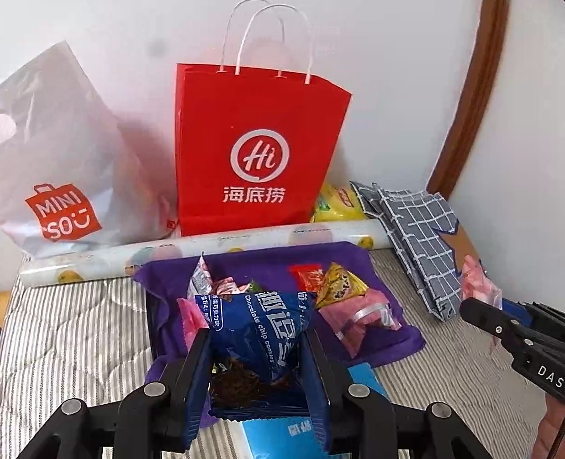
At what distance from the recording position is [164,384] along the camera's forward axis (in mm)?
70

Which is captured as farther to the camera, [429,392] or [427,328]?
[427,328]

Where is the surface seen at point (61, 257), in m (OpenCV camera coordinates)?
(-0.304, 0.029, 0.300)

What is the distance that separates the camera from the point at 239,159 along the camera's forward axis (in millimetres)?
382

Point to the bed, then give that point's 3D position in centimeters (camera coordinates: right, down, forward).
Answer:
(69, 332), at (-27.2, 12.4, 26.4)

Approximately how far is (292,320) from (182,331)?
0.816 ft

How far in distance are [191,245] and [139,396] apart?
325mm

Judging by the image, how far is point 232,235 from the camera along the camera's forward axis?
0.404 m

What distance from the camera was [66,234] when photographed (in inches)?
11.65

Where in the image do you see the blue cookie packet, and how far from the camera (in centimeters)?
(257, 343), 10.5 centimeters

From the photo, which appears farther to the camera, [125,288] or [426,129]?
[426,129]

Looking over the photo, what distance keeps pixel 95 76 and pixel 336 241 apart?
0.483m

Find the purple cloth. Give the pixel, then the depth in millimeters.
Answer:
[383, 343], 349 millimeters

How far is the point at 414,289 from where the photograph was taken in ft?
1.562

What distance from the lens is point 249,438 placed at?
187 mm

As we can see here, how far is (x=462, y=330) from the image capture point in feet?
1.368

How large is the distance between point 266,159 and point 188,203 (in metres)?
0.132

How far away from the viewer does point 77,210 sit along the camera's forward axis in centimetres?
29.2

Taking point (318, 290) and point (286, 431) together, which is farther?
point (318, 290)

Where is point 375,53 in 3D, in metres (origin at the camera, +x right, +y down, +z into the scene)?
(0.191, -0.356, 0.461)
